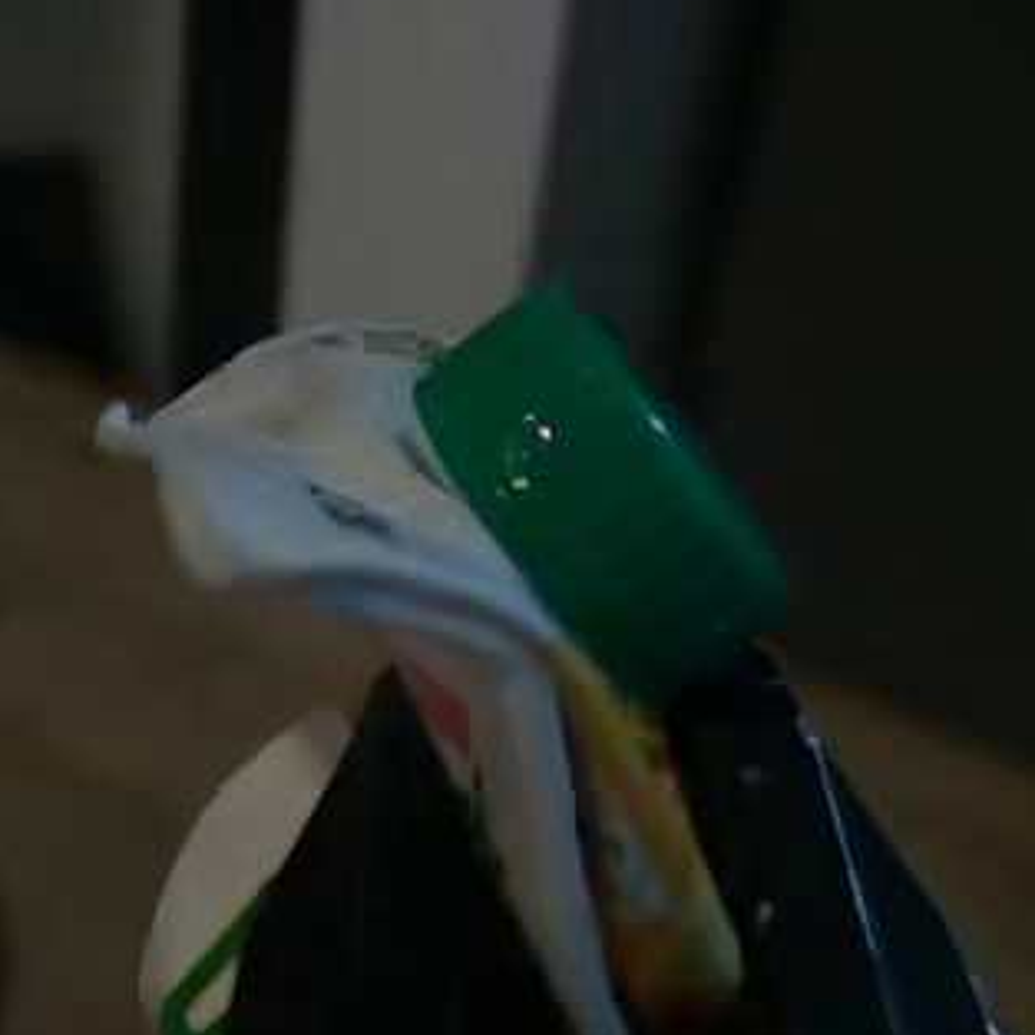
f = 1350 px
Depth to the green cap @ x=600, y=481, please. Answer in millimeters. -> 76 millimeters
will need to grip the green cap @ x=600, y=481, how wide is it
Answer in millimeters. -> 12 millimeters
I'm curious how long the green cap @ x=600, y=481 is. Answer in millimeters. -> 25 millimeters
